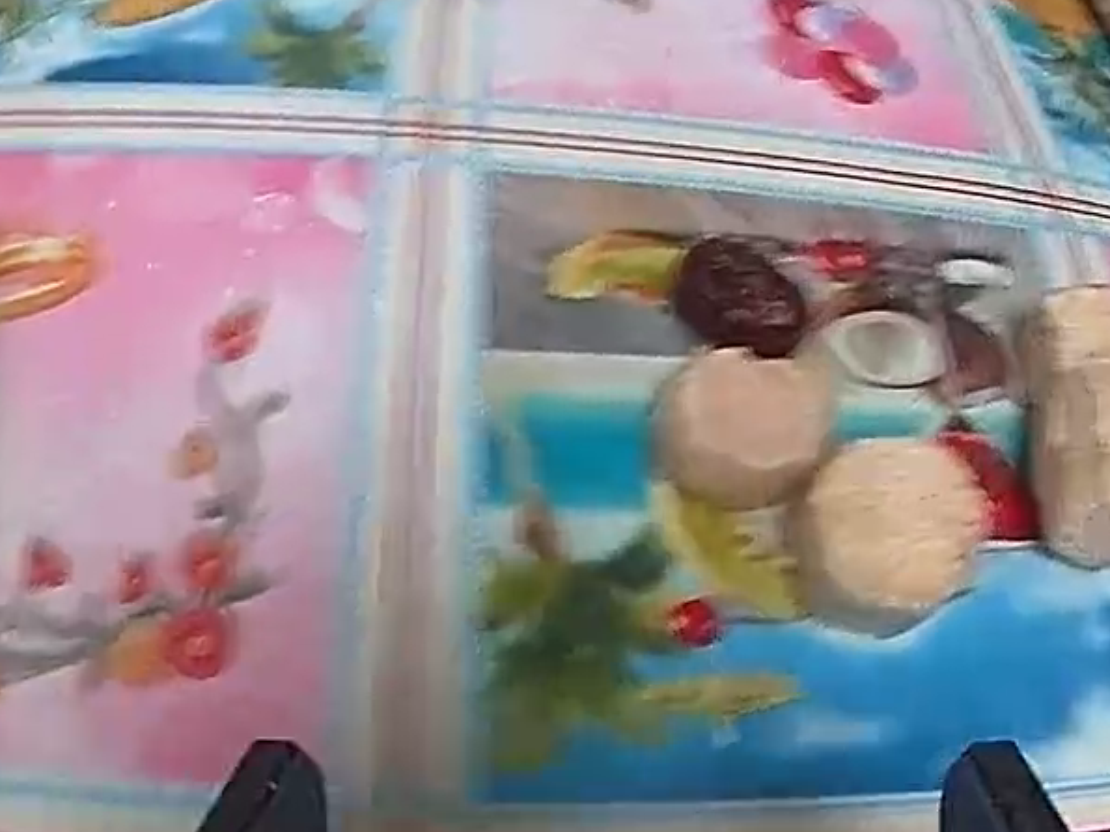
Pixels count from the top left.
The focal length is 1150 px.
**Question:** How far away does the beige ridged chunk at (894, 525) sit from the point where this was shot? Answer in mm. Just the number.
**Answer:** 177

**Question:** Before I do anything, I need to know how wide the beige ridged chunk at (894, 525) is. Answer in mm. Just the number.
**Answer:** 29

